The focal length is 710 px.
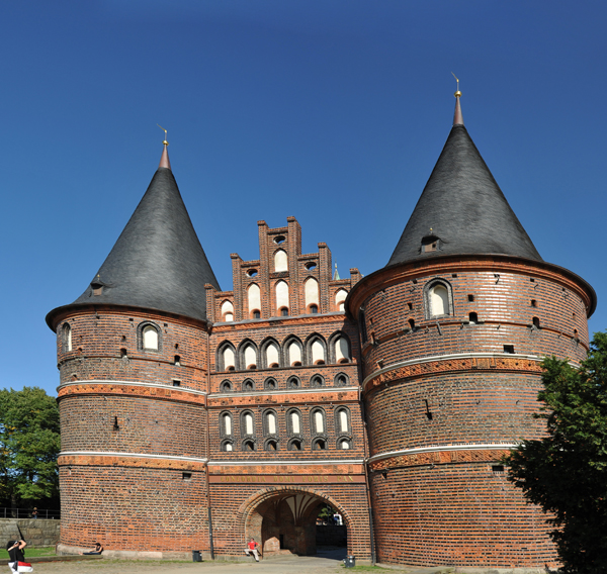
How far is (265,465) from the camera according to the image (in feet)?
83.9

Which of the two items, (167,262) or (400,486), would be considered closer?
(400,486)

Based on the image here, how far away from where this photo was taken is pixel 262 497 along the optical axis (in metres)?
25.4

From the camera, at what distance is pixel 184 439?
25.6m

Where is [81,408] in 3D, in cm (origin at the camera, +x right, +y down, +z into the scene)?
(-771, 423, 2455)

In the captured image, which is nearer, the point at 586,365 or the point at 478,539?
the point at 586,365

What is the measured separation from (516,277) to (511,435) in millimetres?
4720

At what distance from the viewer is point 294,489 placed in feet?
82.1

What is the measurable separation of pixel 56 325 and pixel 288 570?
40.7ft

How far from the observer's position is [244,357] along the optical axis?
89.1ft

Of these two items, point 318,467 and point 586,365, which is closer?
point 586,365

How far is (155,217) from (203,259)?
2.78m

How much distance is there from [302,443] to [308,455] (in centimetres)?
48

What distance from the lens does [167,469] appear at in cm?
2470

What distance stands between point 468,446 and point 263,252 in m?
11.9

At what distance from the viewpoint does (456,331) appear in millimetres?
20609

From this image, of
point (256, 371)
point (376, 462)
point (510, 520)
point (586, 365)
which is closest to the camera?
point (586, 365)

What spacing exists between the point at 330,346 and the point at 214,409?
5046 millimetres

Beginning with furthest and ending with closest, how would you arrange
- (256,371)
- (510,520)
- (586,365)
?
1. (256,371)
2. (510,520)
3. (586,365)

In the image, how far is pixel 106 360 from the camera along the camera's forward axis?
81.5ft

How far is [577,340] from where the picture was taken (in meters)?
22.2

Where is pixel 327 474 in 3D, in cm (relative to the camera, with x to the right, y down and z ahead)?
(83, 655, 2469)

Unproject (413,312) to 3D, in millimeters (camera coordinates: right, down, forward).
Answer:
(3319, 780, 21391)
